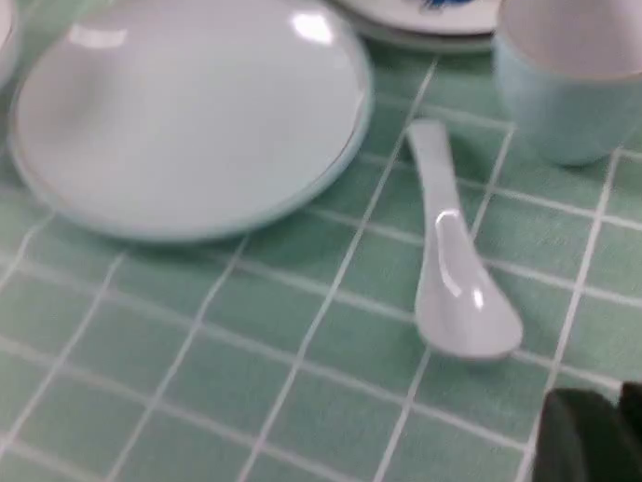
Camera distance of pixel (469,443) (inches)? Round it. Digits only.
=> 13
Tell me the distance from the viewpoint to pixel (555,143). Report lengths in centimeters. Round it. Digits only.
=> 38
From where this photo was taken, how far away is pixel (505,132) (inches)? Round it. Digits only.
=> 16
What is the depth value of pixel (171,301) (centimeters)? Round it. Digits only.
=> 37
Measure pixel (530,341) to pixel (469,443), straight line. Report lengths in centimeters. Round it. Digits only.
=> 5
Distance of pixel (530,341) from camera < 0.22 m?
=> Nope
